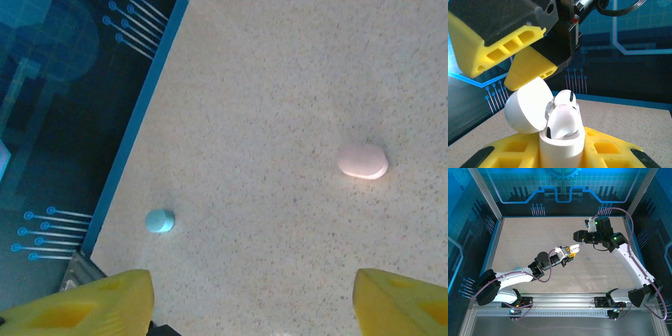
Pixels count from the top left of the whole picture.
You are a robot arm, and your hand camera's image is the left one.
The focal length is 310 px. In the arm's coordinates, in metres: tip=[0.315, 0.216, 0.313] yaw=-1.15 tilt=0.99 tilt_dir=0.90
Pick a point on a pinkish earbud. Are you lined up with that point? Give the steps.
Pinkish earbud: at (361, 160)
Going straight down, the gripper lands at: (416, 286)
Error right in the picture ≈ -0.029 m
Error up in the picture ≈ 0.141 m
Picture right, in the arm's axes = (cos(yaw), sin(yaw)) = (cos(-1.15), sin(-1.15)) = (0.408, -0.913)
Picture up, in the arm's axes = (-sin(yaw), cos(yaw)) = (0.913, 0.408)
Move = error right × picture right + error up × picture up = -0.029 × (0.408, -0.913) + 0.141 × (0.913, 0.408) = (0.117, 0.084) m
Goal = tip + move = (0.315, 0.216) + (0.117, 0.084) = (0.432, 0.300) m
Length of the move = √(0.117² + 0.084²) = 0.144 m
Lined up (within 0.02 m)? 0.144 ≥ 0.02, so no
